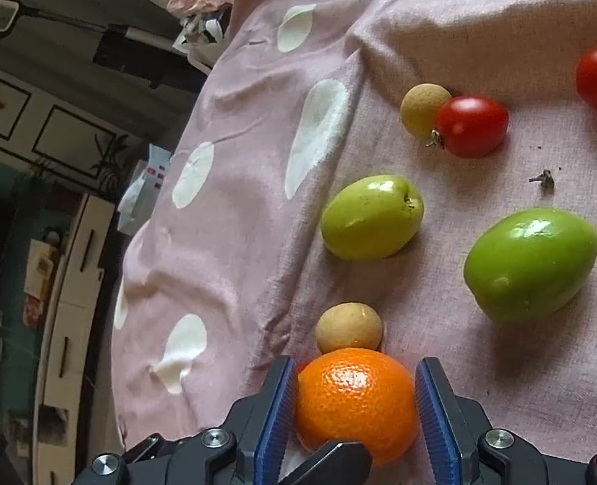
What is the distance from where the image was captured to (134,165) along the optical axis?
213.0 cm

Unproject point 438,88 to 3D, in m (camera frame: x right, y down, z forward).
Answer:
(0.061, -0.071, 0.155)

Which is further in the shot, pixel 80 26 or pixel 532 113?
pixel 80 26

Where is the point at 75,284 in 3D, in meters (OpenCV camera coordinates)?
(-1.203, 0.199, 1.778)

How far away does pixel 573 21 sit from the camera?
106 mm

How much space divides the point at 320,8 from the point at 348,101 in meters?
0.161

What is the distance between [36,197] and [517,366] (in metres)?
2.351

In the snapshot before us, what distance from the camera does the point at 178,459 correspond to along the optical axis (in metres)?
0.071

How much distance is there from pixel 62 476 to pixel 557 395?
7.947ft

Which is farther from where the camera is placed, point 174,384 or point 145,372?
point 145,372

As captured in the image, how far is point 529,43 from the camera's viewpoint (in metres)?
0.125

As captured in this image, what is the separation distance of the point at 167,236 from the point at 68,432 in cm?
203.3

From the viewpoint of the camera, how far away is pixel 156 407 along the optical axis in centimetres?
27.5

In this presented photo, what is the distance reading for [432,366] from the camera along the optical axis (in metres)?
0.103

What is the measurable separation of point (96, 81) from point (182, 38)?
1475 millimetres

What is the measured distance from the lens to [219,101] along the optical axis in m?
0.374

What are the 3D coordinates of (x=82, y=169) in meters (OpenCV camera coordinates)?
(-1.305, -0.449, 1.997)

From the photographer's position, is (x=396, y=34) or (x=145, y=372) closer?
(x=396, y=34)

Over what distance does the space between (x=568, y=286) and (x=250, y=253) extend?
18.5 cm

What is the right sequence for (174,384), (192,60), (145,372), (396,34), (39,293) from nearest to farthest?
(396,34), (174,384), (145,372), (192,60), (39,293)

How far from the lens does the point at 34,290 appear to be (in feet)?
5.645

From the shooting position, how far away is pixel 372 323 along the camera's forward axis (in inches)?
5.72

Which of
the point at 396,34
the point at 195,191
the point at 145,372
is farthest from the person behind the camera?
the point at 195,191
